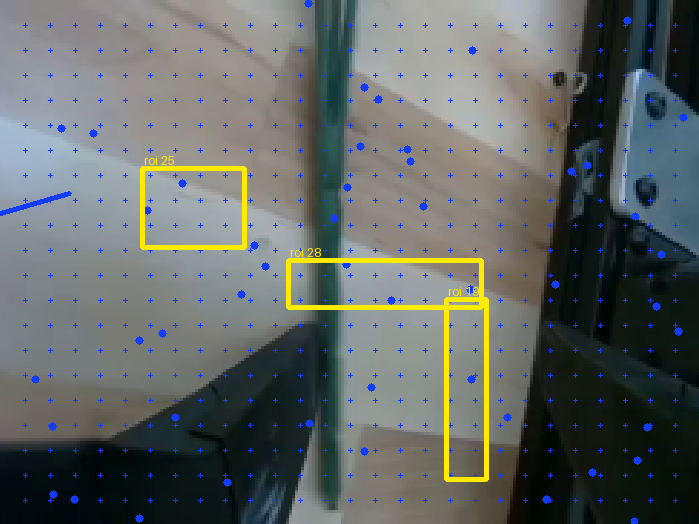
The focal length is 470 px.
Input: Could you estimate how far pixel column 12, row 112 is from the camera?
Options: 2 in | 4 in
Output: 4 in
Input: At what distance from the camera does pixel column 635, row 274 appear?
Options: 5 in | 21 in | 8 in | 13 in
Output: 5 in
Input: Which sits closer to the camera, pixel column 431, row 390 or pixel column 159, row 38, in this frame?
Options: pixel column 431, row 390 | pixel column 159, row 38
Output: pixel column 159, row 38
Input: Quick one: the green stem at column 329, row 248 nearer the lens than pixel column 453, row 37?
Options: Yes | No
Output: Yes
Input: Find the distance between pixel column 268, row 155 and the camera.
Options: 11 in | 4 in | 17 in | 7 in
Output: 4 in
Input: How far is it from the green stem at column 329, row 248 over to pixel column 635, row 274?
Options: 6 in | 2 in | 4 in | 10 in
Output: 4 in
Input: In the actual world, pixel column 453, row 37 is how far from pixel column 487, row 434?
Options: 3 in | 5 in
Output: 5 in
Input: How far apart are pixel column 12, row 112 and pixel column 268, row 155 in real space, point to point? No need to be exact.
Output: 2 in.
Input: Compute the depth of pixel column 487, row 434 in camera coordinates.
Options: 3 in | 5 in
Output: 5 in
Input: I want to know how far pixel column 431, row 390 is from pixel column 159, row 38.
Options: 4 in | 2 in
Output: 4 in
